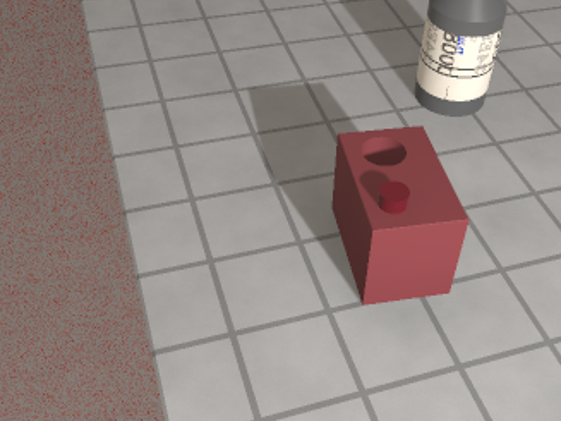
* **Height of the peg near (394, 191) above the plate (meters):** 0.009 meters
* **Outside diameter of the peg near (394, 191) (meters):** 0.017 meters
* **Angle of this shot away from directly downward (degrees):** 46°
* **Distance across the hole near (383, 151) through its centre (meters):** 0.028 meters
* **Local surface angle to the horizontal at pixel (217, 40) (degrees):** 0°
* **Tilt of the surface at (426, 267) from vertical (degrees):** 0°
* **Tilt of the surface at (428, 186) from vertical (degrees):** 90°
